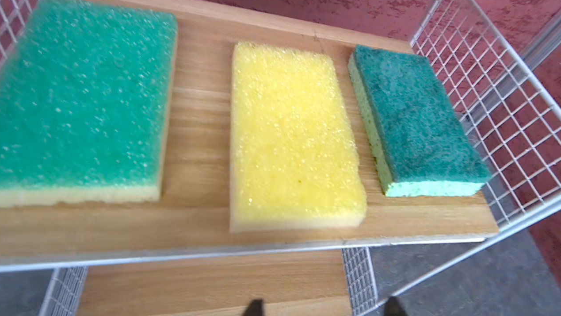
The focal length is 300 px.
Query: Depth estimate for the floor sponge at (66, 139), please.
Result: 12.7 centimetres
Query: Would you mind estimating how wide the yellow sponge at (295, 183) is?
Result: 7.1 centimetres
Query: which one is more distant the yellow sponge at (295, 183) or the dark green sponge at (428, 159)
Result: the dark green sponge
Query: How much length does the dark green sponge at (428, 159) have?
Result: 11.5 centimetres
